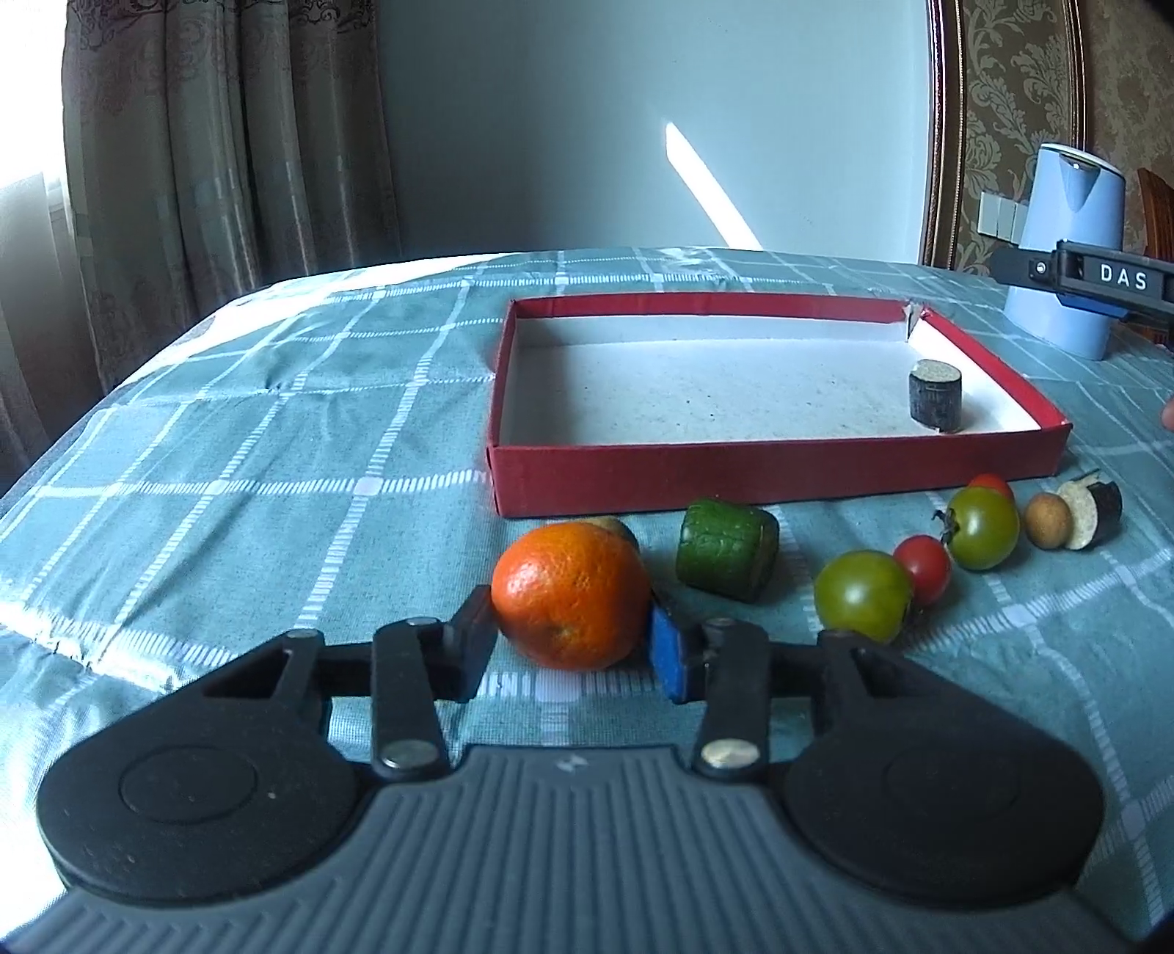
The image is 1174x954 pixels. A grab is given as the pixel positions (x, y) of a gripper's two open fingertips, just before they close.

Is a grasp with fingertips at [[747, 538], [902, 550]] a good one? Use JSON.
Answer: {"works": false, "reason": "finger_hits_object"}

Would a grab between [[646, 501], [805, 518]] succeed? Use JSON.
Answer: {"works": false, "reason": "misses"}

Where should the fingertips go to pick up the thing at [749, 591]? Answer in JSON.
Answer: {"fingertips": [[658, 550], [795, 576]]}

